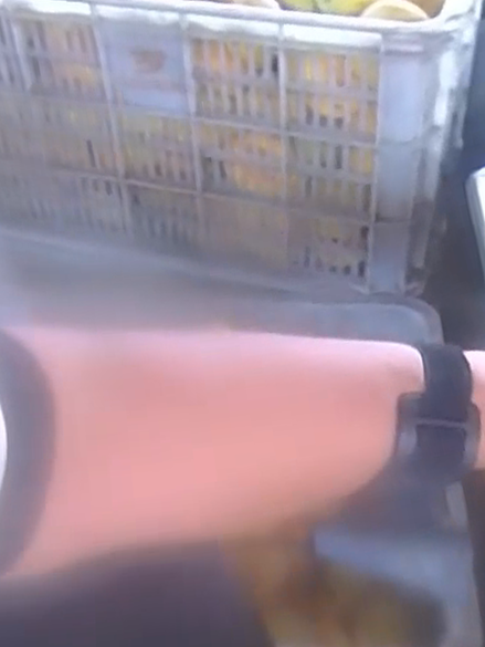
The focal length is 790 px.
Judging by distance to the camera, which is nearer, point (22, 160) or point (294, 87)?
point (294, 87)

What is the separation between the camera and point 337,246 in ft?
2.56

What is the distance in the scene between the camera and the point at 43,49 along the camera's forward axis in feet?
2.44

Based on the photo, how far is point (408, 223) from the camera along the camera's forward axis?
0.72 meters

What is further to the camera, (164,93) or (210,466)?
(164,93)

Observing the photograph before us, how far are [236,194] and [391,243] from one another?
16.8 cm

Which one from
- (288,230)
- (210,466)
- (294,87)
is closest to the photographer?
(210,466)

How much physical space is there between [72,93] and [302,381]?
0.55 metres

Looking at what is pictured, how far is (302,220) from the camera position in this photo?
0.78 meters

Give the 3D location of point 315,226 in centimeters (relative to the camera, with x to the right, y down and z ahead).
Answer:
(7.2, -9.6, 77.1)

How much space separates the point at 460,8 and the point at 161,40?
25.4 centimetres

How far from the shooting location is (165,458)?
1.005 feet

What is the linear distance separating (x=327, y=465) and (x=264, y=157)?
0.47 meters

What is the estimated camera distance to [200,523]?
318 millimetres

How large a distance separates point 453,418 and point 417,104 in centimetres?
40.0

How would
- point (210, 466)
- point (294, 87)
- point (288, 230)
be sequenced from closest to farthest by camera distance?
1. point (210, 466)
2. point (294, 87)
3. point (288, 230)

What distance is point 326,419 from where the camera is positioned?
31.7 cm

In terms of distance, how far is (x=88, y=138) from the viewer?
813mm

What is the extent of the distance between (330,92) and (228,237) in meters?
0.23

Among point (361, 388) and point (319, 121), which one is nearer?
point (361, 388)

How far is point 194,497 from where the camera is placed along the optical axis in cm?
31.3

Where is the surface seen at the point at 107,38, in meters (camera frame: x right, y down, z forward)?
(-0.124, -0.262, 0.720)

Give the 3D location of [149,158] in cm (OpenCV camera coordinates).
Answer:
(-9.4, -16.7, 79.8)
